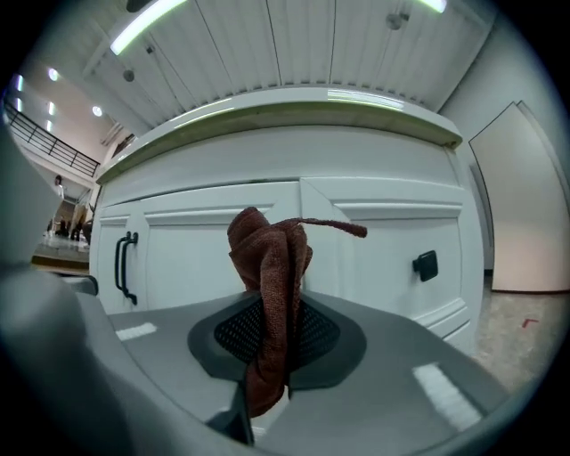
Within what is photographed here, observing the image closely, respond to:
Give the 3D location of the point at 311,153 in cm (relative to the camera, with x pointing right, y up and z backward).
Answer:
(3.5, 8.8, -15.9)

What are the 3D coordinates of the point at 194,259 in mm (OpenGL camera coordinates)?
(-113, -46, -149)

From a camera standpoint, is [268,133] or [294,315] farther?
[268,133]

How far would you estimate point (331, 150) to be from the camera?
0.515 ft

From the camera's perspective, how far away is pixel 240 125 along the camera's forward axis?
169mm

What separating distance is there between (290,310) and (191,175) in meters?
0.213

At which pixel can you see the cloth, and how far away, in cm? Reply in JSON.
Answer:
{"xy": [270, 268], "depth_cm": 8.2}

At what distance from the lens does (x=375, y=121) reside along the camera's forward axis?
0.490 ft

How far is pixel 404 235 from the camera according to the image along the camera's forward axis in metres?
0.126

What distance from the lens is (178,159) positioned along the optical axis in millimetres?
183

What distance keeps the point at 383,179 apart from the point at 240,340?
0.203m

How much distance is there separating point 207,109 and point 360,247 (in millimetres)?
288

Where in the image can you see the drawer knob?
[425, 264]

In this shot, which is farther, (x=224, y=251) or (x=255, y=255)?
(x=224, y=251)

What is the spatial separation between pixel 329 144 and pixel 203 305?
0.687 feet

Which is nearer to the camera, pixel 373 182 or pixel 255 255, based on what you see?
pixel 255 255

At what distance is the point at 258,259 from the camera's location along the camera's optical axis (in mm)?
92

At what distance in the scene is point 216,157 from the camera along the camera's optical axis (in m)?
0.173

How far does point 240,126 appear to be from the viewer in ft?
0.561
